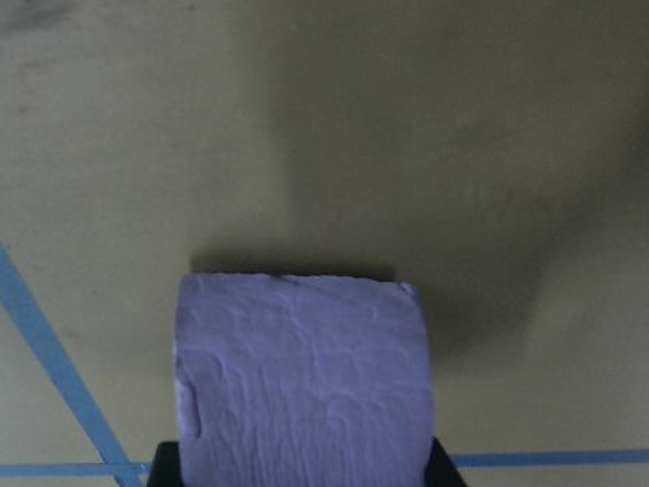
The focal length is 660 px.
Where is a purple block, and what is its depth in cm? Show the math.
Position in the image: (305, 392)
Opposite edges: (178, 417), (431, 417)
Size in the image = 431 - 178 = 253 px
Physical size ≈ 5.4 cm
Distance = focal length · physical size / size in the image = 660 · 5.4 / 253 = 14.1 cm
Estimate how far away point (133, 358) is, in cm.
20.1
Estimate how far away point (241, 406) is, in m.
0.14
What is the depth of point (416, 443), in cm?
13.8
